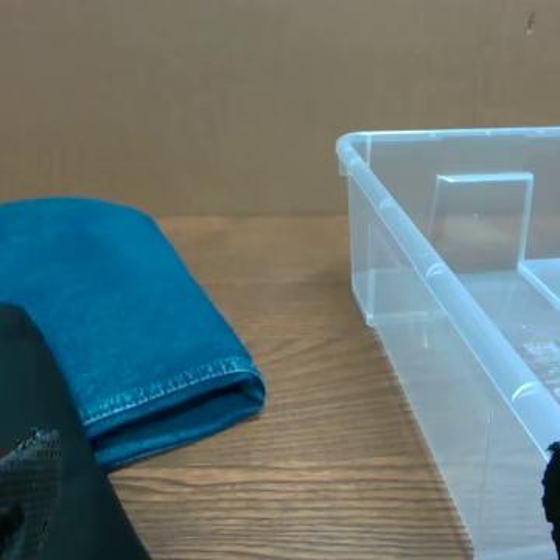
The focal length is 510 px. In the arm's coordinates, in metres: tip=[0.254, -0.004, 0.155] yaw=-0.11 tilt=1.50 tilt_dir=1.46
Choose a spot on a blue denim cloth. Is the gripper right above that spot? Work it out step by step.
Blue denim cloth: pixel (72, 257)
Spot straight below the gripper: below the picture
Error right in the picture ≈ -0.180 m
Error up in the picture ≈ 0.294 m
Picture right, in the arm's axes = (cos(yaw), sin(yaw)) = (cos(-0.11), sin(-0.11)) = (0.994, -0.110)
Picture up, in the arm's axes = (-sin(yaw), cos(yaw)) = (0.110, 0.994)
Move = error right × picture right + error up × picture up = -0.180 × (0.994, -0.110) + 0.294 × (0.110, 0.994) = (-0.147, 0.312) m
Goal = tip + move = (0.254, -0.004) + (-0.147, 0.312) = (0.107, 0.308) m
Distance to move = √((-0.147)² + 0.312²) = 0.345 m
Lined up (within 0.02 m)? 0.345 ≥ 0.02, so no
